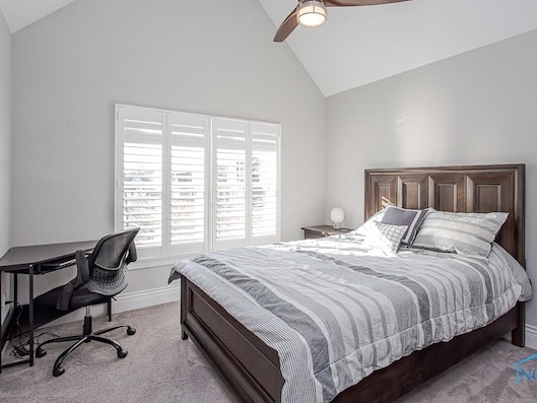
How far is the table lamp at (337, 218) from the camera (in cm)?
464.8
